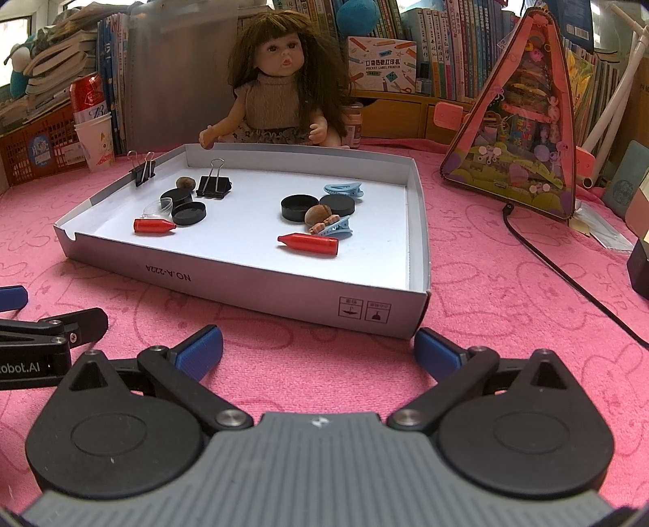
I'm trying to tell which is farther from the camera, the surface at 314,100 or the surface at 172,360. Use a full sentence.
In this photo, of the surface at 314,100 and the surface at 172,360, the more distant one is the surface at 314,100.
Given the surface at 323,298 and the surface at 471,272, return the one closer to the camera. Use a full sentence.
Checking the surface at 323,298 against the surface at 471,272, the one with less depth is the surface at 323,298.
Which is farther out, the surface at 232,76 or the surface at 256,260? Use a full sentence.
Seen from the camera, of the surface at 232,76 and the surface at 256,260 the further one is the surface at 232,76.
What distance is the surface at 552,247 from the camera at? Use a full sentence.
In this image, the depth of the surface at 552,247 is roughly 24.1 cm.
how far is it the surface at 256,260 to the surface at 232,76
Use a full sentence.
Measured in 3D, the distance from the surface at 256,260 to the surface at 232,76 is 32.3 cm.
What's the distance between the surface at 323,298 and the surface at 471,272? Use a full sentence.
Between the surface at 323,298 and the surface at 471,272, the distance is 12.7 cm.
